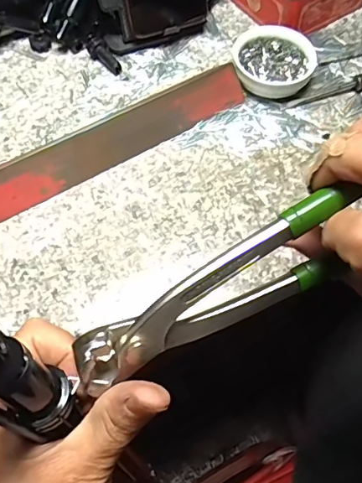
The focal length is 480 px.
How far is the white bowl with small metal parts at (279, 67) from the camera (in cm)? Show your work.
Endpoints: (232, 62), (318, 62)
Actual span: about 7.6 cm
Apparent span = 318 - 232 = 86 px
Depth = focal length * actual span / apparent span = 480 * 7.6 / 86 = 42.4 cm
